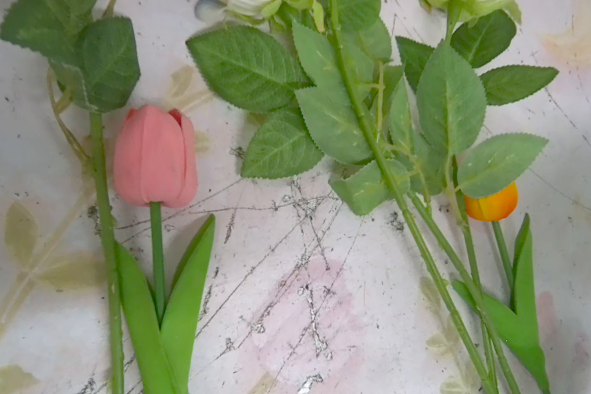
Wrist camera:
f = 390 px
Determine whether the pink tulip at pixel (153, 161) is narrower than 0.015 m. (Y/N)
N
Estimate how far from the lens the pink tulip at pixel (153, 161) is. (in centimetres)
16.7 cm
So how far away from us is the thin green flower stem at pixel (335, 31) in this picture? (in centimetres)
21.9 cm
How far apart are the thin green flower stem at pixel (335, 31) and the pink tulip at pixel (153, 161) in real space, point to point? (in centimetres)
12.4 cm
